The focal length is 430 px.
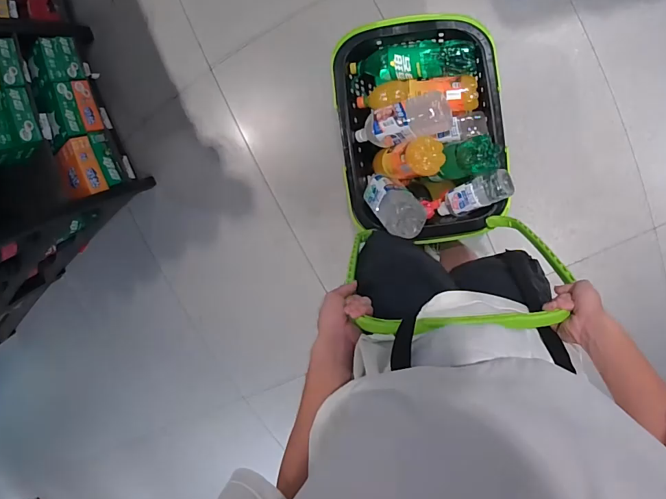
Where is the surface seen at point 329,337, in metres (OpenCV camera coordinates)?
(-0.005, 0.112, 0.538)

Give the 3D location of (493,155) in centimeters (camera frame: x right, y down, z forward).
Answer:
(33.5, -20.9, 85.1)

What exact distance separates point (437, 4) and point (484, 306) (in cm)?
105.4

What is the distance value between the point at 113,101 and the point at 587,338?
1.719 meters

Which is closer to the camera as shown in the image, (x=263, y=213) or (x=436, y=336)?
(x=436, y=336)

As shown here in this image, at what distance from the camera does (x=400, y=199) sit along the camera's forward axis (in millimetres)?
882

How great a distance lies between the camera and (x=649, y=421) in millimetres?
320

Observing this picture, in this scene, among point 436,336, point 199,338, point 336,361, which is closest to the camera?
point 436,336

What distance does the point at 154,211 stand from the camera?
1.569 m

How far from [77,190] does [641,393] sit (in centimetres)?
150.3

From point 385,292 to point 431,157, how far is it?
0.387m

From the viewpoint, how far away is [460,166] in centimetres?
88.9

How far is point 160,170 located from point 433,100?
1.087 m

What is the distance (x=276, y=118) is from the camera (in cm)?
140.4

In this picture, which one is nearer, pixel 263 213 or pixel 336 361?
pixel 336 361

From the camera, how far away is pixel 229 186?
59.14 inches

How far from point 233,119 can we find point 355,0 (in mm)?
572

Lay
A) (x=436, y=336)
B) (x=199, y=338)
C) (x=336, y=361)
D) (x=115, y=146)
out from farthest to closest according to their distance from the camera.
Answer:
(x=199, y=338) > (x=115, y=146) > (x=336, y=361) > (x=436, y=336)

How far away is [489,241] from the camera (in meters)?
1.370

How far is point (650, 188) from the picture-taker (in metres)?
1.147

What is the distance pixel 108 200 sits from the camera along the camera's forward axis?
1.436 m

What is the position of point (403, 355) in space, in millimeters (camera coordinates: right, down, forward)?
(74, 114, 439)
